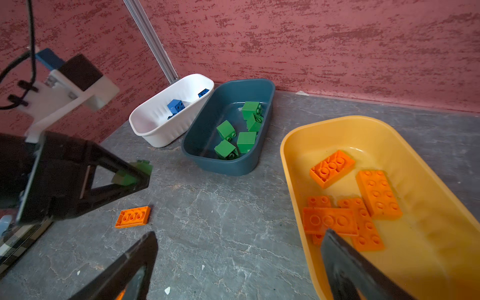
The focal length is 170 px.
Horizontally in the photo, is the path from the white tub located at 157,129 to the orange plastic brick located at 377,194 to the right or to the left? Right.
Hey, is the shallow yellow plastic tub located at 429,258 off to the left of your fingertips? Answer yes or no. No.
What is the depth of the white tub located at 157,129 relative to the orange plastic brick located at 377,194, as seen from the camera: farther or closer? Farther.
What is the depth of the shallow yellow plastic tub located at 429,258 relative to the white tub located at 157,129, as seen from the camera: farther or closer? Closer.
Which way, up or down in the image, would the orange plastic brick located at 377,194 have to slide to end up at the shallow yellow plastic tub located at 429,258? Down.
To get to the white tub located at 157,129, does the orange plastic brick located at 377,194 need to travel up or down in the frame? Up.
